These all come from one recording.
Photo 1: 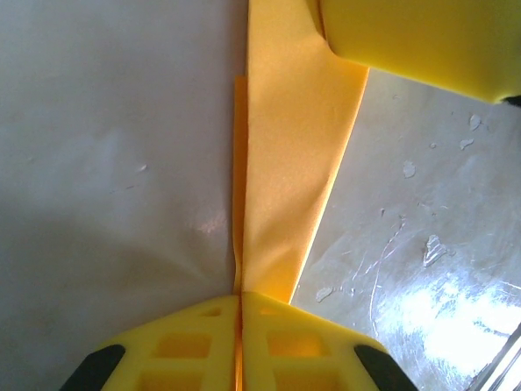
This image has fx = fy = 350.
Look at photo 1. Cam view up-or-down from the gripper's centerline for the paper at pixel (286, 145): Up.
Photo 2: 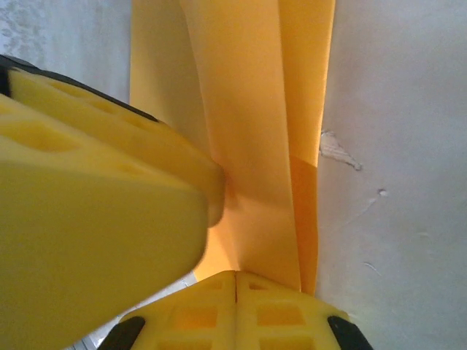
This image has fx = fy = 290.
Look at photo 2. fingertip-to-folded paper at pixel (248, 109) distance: 6 centimeters.
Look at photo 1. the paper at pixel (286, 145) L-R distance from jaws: 1 centimeter to the right.
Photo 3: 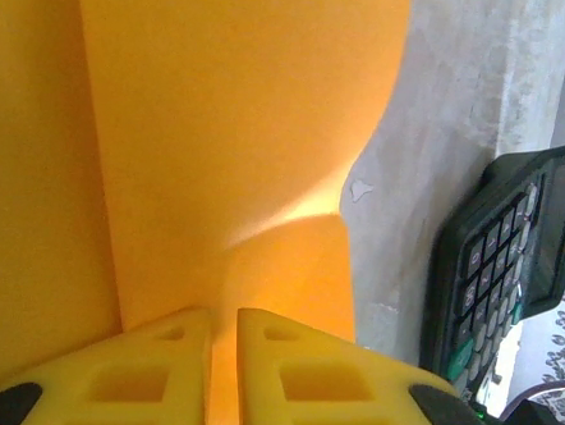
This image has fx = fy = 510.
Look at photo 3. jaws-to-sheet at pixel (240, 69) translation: 0 centimeters to the right; 5 centimeters up; 1 centimeter forward.
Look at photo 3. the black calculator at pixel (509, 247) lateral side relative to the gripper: Right.
